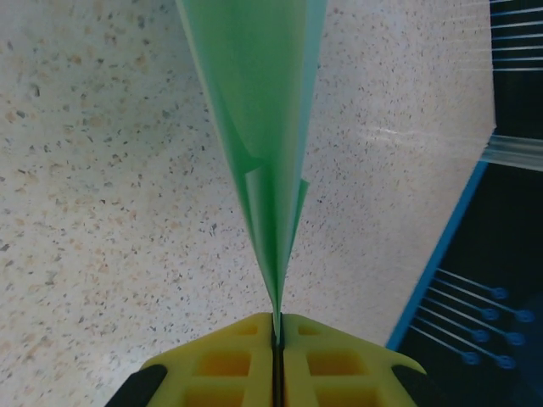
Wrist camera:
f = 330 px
If you stretched a string from the spot at pixel (377, 315) straight to the spot at pixel (23, 192), how long would it be?
Options: 10.2 centimeters | 40.6 centimeters | 20.4 centimeters
Answer: 40.6 centimeters
For this image, determine the depth of the spot at pixel (23, 192).
Options: 13.1 centimeters | 8.9 centimeters | 6.0 centimeters
Answer: 13.1 centimeters
hey which is further back, the spot at pixel (371, 168) or the spot at pixel (433, 111)
Options: the spot at pixel (371, 168) | the spot at pixel (433, 111)
Answer: the spot at pixel (433, 111)
For this photo, is the spot at pixel (187, 263) or the spot at pixel (193, 58) closer to the camera?
Options: the spot at pixel (193, 58) | the spot at pixel (187, 263)
Answer: the spot at pixel (193, 58)
Is distance camera to the spot at pixel (387, 287) smaller than 20 centimeters?
Options: No | Yes
Answer: No
